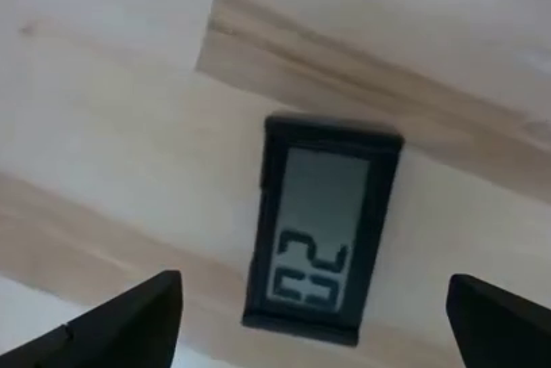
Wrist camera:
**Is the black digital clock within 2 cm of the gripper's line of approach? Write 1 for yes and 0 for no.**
1

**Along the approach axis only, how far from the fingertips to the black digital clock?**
2.0 cm

